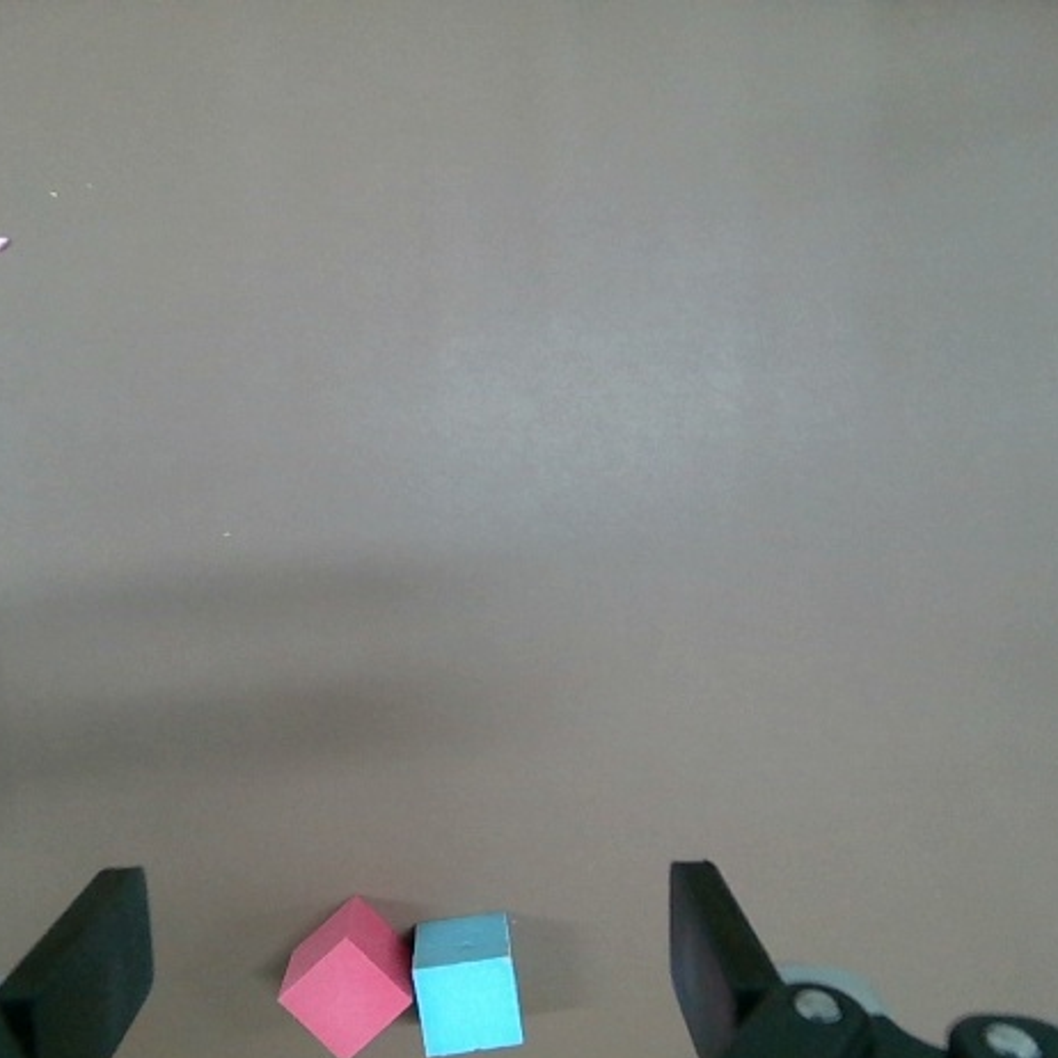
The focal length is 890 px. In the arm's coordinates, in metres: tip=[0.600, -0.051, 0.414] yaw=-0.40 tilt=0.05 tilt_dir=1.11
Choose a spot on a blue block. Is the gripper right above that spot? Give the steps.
Blue block: pixel (468, 995)
Where the gripper would land: (446, 600)
Gap right in the picture ≈ 0.012 m
Gap up in the picture ≈ -0.240 m
Picture right, in the arm's axes = (cos(yaw), sin(yaw)) = (cos(-0.40), sin(-0.40)) = (0.921, -0.389)
Picture up, in the arm's axes = (-sin(yaw), cos(yaw)) = (0.389, 0.921)
Move = gap right × picture right + gap up × picture up = 0.012 × (0.921, -0.389) + (-0.240) × (0.389, 0.921) = (-0.082, -0.226) m
Goal = tip + move = (0.600, -0.051) + (-0.082, -0.226) = (0.518, -0.277) m
Distance to move = √((-0.082)² + (-0.226)²) = 0.240 m
Lined up (within 0.02 m)? 0.240 ≥ 0.02, so no
